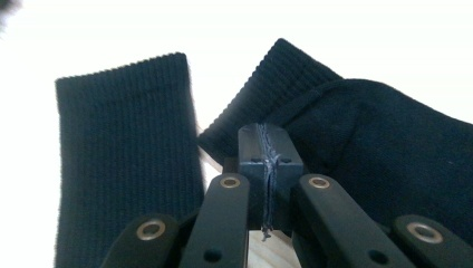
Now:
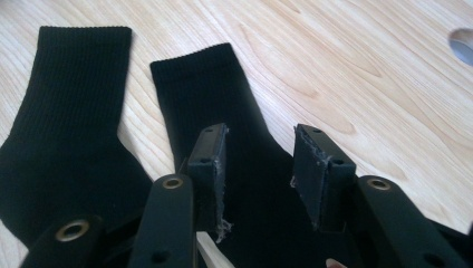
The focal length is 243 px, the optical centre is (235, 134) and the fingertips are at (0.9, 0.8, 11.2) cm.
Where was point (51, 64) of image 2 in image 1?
[83, 135]
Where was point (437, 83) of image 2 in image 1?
out of view
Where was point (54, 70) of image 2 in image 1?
[89, 148]
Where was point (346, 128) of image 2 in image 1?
out of view
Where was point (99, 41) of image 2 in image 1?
[144, 87]
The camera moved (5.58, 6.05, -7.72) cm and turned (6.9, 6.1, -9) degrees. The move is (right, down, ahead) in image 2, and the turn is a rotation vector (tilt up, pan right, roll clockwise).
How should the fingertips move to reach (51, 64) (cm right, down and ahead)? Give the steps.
In image 1: (83, 135)
Lens distortion: small
Without the rotation = (83, 135) rotated by (-6.9, -6.1, 9) degrees = (44, 138)
Disparity in y = 138 - 64 = 74 px
Pixels from centre = 138 - 134 = 4 px
Depth = (focal length * move down - pixels from centre * move ahead) / disparity = (243 * 6.05 - 4 * (-7.72)) / 74 = (1470.15 - (-30.88)) / 74 = 1501.03 / 74 = 20.3 cm
Right of the camera: about -15.5 cm
Down from the camera: about -6.0 cm
From the fingertips = (right, down, depth) - fingertips = (-15.5, -6.0, 20.3) - (0.9, 0.8, 11.2) = (-16.4, -6.8, 9.1) cm
Would closing now pinch that exact spot? no
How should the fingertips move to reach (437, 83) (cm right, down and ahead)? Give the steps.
In image 1: out of view, so can't triangulate
Depth by eye: about 21.9 cm
Right of the camera: about 18.5 cm
Down from the camera: about -4.7 cm
From the fingertips = (right, down, depth) - fingertips = (18.5, -4.7, 21.9) - (0.9, 0.8, 11.2) = (17.6, -5.5, 10.7) cm
Would closing now pinch that exact spot? no
